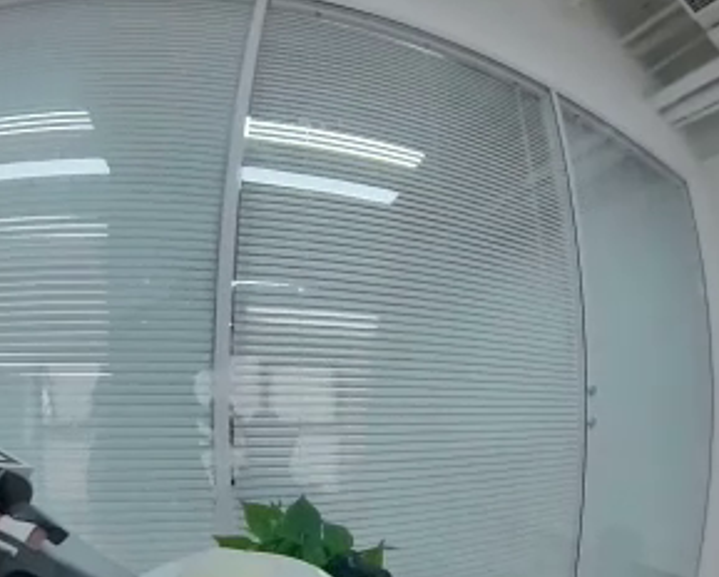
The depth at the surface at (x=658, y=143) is 170.8 cm.
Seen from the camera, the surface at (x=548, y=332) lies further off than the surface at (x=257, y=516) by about 61.6 cm.
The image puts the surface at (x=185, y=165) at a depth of 89.2 cm.
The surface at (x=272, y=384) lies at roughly 79.3 cm from the camera.
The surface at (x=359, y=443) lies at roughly 81.1 cm from the camera.
